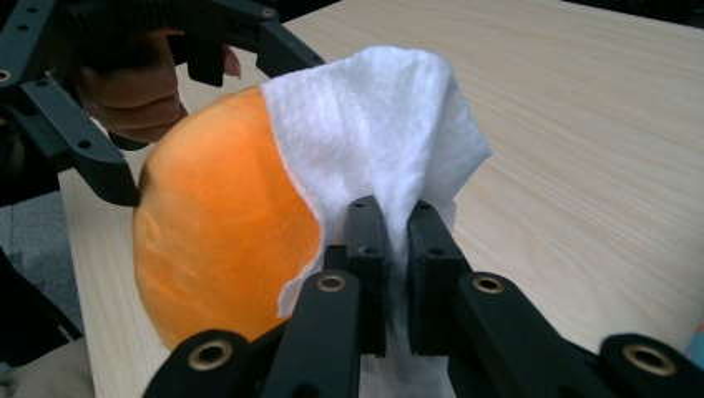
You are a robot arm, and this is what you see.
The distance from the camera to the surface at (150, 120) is 18.8 cm.
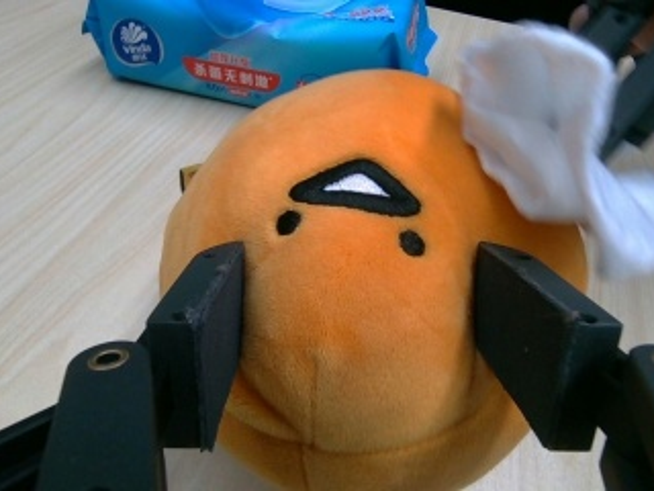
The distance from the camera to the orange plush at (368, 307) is 8.7 cm.
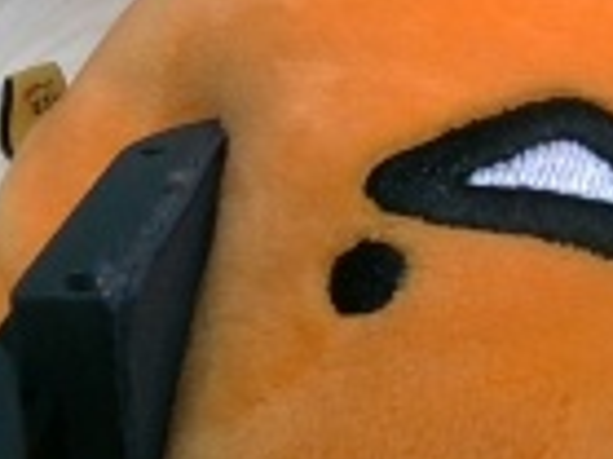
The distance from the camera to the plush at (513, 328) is 7.4 cm.
